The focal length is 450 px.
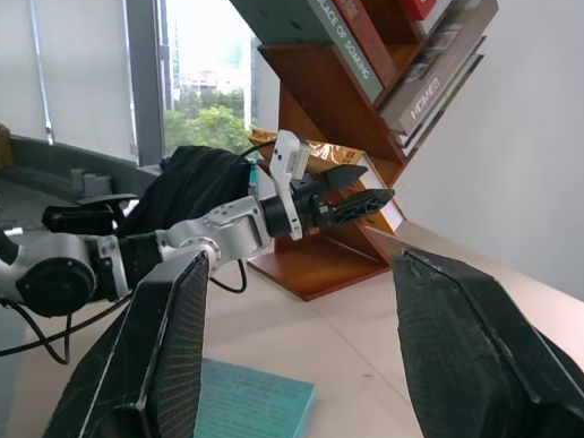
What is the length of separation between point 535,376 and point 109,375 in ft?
0.192

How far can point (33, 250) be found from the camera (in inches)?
15.49

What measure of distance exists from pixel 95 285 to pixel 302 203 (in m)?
0.224

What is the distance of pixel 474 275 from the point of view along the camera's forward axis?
79 mm

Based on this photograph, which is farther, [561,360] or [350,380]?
[350,380]

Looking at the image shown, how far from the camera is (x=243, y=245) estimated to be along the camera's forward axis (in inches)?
18.18

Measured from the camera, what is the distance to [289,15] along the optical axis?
0.559m

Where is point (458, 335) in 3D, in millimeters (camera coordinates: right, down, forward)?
(26, 18, 71)

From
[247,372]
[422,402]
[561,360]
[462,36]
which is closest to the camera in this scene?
[561,360]

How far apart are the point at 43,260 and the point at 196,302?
35.5 centimetres

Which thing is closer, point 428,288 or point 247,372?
point 428,288

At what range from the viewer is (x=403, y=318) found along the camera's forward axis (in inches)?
3.88

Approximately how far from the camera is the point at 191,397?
0.079 m

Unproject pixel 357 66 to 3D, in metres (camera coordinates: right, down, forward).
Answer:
(0.084, -0.199, 0.591)

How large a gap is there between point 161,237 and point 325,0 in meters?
0.332

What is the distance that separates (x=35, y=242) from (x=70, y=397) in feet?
1.321

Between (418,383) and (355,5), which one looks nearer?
(418,383)

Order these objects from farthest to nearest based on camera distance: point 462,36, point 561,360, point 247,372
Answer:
1. point 462,36
2. point 247,372
3. point 561,360

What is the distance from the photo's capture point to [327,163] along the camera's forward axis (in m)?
0.580

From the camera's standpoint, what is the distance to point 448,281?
0.078 meters

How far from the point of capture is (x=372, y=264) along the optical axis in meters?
0.748

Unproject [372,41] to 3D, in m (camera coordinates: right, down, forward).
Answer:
(0.104, -0.231, 0.592)
